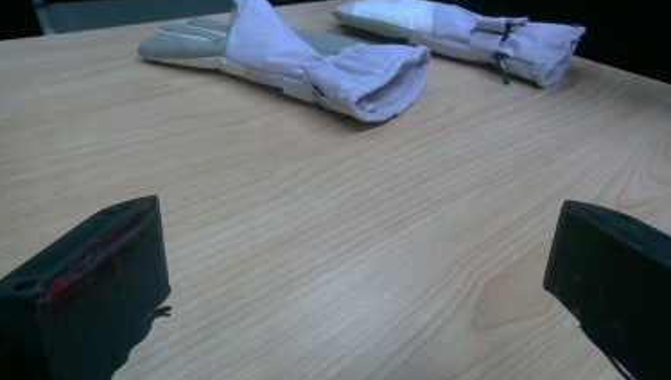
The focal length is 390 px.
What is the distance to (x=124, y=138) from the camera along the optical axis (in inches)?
9.52

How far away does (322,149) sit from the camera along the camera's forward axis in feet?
0.809

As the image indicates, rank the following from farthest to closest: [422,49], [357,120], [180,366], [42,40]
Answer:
[42,40]
[422,49]
[357,120]
[180,366]

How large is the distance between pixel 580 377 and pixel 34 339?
0.521ft

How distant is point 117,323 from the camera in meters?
0.067

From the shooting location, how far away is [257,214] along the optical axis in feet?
0.635

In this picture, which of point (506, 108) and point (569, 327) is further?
point (506, 108)

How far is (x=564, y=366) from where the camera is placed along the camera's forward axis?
139mm

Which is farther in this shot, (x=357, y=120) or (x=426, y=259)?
(x=357, y=120)

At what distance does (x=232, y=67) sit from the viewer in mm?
309

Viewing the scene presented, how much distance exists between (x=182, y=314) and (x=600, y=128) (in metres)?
0.308

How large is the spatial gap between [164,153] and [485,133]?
21.3cm

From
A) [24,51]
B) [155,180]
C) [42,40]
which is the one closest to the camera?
[155,180]

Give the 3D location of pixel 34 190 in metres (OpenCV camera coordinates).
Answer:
(-0.157, 0.000, 0.196)

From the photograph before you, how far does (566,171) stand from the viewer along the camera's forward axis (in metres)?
0.244

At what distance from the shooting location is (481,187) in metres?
0.224

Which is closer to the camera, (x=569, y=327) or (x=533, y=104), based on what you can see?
(x=569, y=327)

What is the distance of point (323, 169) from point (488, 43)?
0.752 ft

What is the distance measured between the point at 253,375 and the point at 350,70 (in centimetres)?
21.2

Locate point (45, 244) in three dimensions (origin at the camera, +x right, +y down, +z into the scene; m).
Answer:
(-0.128, 0.024, 0.165)

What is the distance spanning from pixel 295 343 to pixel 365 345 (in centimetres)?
2.5

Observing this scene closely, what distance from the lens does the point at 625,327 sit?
0.072m

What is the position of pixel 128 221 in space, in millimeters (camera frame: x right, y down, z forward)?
(-39, 6, 71)
